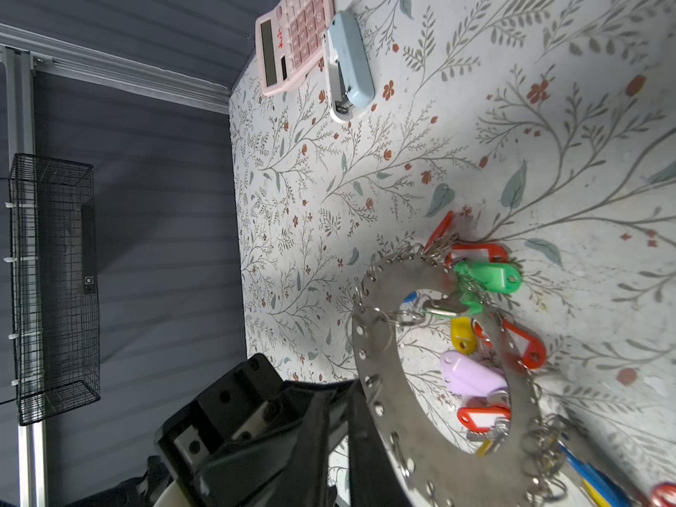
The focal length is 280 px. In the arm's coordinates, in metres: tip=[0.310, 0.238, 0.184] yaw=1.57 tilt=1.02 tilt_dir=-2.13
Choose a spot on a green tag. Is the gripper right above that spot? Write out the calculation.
Green tag: pixel (498, 277)
Where the gripper would land: (535, 323)
Error right in the image: about -0.019 m
Error up in the image: about 0.029 m
Image right, in the arm's axes = (cos(yaw), sin(yaw)) = (cos(1.57), sin(1.57)) = (0.001, 1.000)
Image up, in the arm's axes = (-sin(yaw), cos(yaw)) = (-1.000, 0.001)
Move = error right * image right + error up * image up = -0.019 * (0.001, 1.000) + 0.029 * (-1.000, 0.001) = (-0.029, -0.019) m
Target = tip + move = (0.310, 0.238) + (-0.029, -0.019) = (0.281, 0.219) m
Length of the move = sqrt((-0.029)^2 + (-0.019)^2) = 0.035 m
Lined up (within 0.02 m)? 0.035 >= 0.02, so no
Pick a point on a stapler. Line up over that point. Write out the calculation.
Stapler: pixel (349, 78)
Where the gripper would land: (535, 323)
Error right in the image: about -0.156 m
Error up in the image: about 0.216 m
Image right, in the arm's axes = (cos(yaw), sin(yaw)) = (cos(1.57), sin(1.57)) = (0.001, 1.000)
Image up, in the arm's axes = (-sin(yaw), cos(yaw)) = (-1.000, 0.001)
Move = error right * image right + error up * image up = -0.156 * (0.001, 1.000) + 0.216 * (-1.000, 0.001) = (-0.216, -0.156) m
Target = tip + move = (0.310, 0.238) + (-0.216, -0.156) = (0.094, 0.082) m
Length of the move = sqrt((-0.216)^2 + (-0.156)^2) = 0.266 m
Lined up before moving (within 0.02 m)? 0.266 >= 0.02, so no
